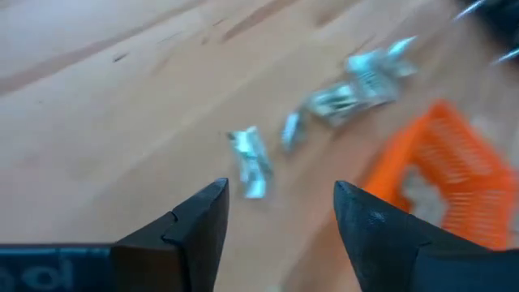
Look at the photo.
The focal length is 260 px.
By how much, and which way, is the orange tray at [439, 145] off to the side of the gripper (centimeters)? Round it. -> 17 centimeters to the right to line up with the orange tray at [439, 145].
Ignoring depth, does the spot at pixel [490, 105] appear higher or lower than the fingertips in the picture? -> In the picture, the spot at pixel [490, 105] appears higher than the fingertips.
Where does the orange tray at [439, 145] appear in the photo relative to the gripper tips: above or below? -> The orange tray at [439, 145] appears above the gripper tips in the photo.
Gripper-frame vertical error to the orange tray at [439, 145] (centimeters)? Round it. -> The TCP, moving up or down in gripper coordinates to center on the orange tray at [439, 145], needs to go 3 centimeters down.
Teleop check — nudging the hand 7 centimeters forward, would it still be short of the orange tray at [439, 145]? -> Yes
